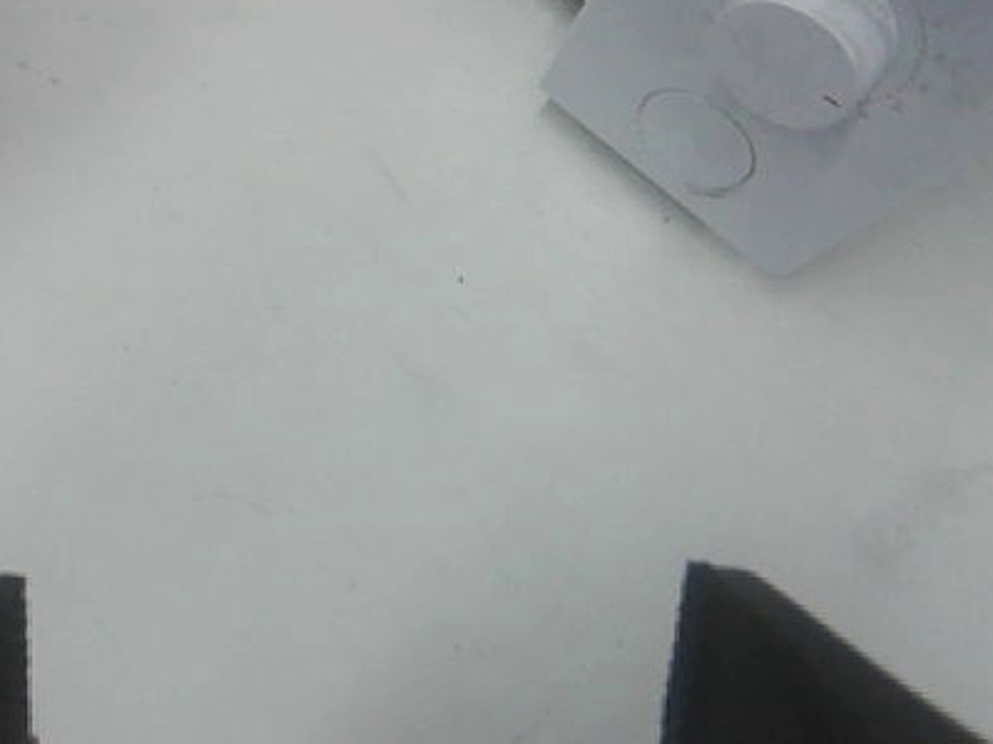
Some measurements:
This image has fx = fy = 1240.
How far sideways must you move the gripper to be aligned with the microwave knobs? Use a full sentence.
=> The sideways correction needed to align the end effector with the microwave knobs is 10.5 cm right.
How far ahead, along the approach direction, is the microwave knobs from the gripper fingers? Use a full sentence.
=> The forward offset of the microwave knobs from the gripper's fingertips along the gripper's pointing direction is 17.7 cm.
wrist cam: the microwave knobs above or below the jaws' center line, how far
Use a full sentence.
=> In the end effector frame, the vertical misalignment between the approach axis and the microwave knobs is 3.8 cm up.
